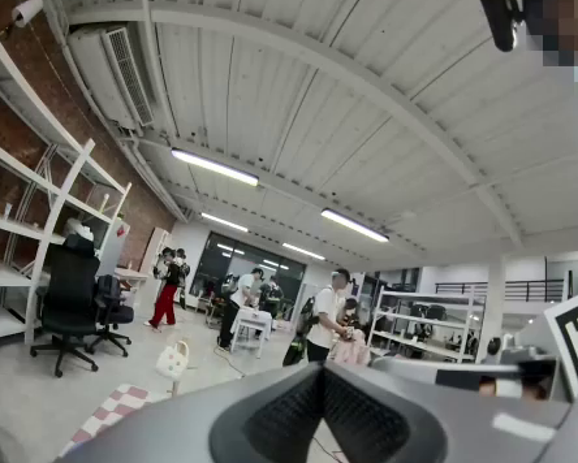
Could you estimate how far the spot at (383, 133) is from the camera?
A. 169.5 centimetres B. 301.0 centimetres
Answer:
A
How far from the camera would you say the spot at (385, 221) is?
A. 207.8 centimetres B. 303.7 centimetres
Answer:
B
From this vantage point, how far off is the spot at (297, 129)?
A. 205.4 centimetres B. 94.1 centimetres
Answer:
A
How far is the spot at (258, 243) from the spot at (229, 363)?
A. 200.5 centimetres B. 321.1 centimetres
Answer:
B
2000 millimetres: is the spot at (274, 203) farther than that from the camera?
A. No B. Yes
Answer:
B
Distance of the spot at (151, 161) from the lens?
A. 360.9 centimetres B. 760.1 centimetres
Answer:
A
